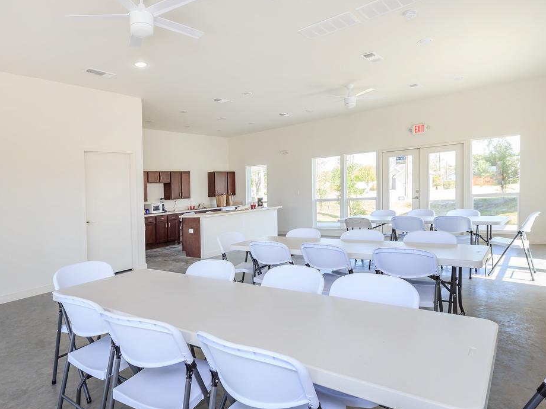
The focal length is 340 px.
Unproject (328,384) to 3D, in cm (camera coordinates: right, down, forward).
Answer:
(19, 61, 112)

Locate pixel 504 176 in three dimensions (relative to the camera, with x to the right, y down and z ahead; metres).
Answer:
(4.87, -0.58, 6.86)

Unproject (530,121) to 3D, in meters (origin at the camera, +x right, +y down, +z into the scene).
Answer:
(5.12, -1.65, 6.47)

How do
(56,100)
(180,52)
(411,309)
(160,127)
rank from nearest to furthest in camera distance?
(411,309)
(180,52)
(56,100)
(160,127)

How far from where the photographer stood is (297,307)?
69.9 inches

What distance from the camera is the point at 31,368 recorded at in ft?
9.37

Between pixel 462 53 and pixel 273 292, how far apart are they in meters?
4.87

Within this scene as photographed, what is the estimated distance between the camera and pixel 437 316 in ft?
5.23

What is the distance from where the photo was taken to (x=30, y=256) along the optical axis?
5062 millimetres

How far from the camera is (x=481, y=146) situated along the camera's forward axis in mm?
7082

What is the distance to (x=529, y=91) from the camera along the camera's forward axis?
643 cm

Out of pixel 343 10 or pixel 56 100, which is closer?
pixel 343 10

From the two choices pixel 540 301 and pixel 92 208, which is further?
pixel 92 208

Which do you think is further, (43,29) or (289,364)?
(43,29)

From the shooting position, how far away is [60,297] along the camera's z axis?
1977 mm

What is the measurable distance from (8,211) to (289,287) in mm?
4661

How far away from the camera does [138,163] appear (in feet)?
20.7

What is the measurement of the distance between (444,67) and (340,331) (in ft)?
18.0

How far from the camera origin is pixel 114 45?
13.9 ft

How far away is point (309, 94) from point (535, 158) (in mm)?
4680

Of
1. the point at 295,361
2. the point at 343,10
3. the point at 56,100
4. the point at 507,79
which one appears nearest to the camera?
the point at 295,361

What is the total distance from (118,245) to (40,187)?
158 cm

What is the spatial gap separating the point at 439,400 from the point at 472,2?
160 inches
